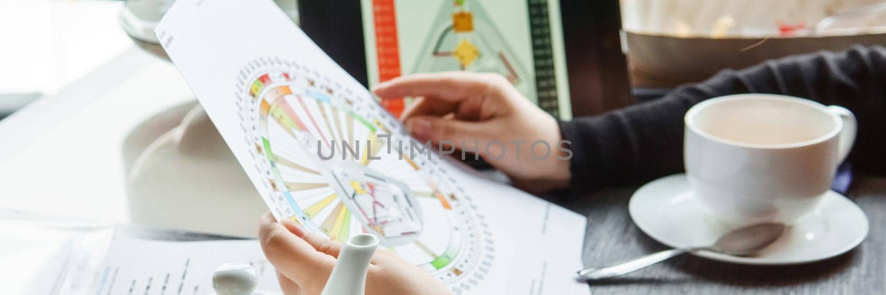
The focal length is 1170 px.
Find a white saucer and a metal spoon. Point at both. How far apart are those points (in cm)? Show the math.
White saucer: at (702, 228), depth ≈ 75.8 cm
Metal spoon: at (723, 244), depth ≈ 72.6 cm
Gap in the image plane ≈ 1.0 cm
Depth gap = 75.8 - 72.6 = 3.2 cm
Total distance = √(gap in the image plane² + depth gap²) = √(1.0² + 3.2²) = 3.4 cm
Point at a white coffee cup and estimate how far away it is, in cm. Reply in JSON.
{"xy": [764, 154], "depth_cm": 70.9}
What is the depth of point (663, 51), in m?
0.935
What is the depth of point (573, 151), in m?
0.840
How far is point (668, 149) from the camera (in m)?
0.853
